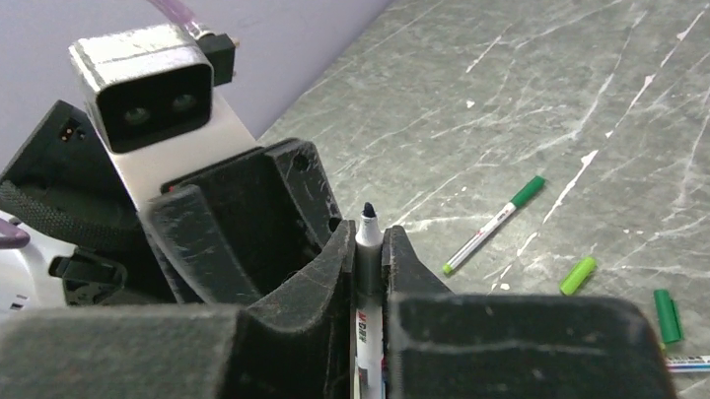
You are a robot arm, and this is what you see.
Q1. If the robot grabbed at the view's centre and missed the bright green cap near (577, 276), on which side of the bright green cap near (577, 276) did that attempt land, right or left?
A1. left

Q2. If the arm picks up the pale pen near (367, 244) and sets it down on the darker green cap near (666, 315), is its sideways motion in the image rightward?
A2. yes

Q3. If the pale pen near (367, 244) and the darker green cap near (666, 315) traded places, would the darker green cap near (666, 315) end up to the right or left of the pale pen near (367, 244)?
A3. left

Q4. Imagine walking toward the camera from a point far beyond both objects along its line of sight. Which would you reach first, the pale pen near (367, 244) or the darker green cap near (666, 315)?
A4. the darker green cap

Q5. Suppose a robot must pull the bright green cap near (577, 276), not push it, so it lines up with the image centre. Which side of the bright green cap near (577, 276) should the gripper hold, left or right?
A5. left

Q6. If a horizontal line sweeps up the photo from its bottom edge, which would it touch first, the pale pen near (367, 244) or the darker green cap near (666, 315)?
A6. the darker green cap

